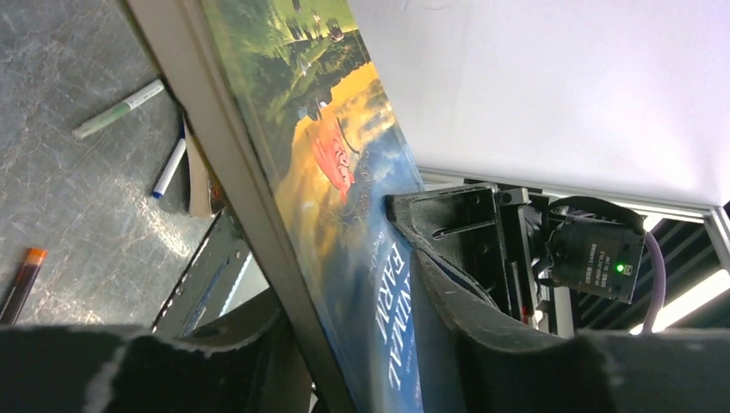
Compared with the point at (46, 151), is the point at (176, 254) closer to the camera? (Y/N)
N.
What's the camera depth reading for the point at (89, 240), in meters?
0.317
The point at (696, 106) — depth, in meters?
0.676
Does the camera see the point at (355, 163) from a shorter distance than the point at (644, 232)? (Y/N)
Y.
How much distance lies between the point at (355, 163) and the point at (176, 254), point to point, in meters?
0.370
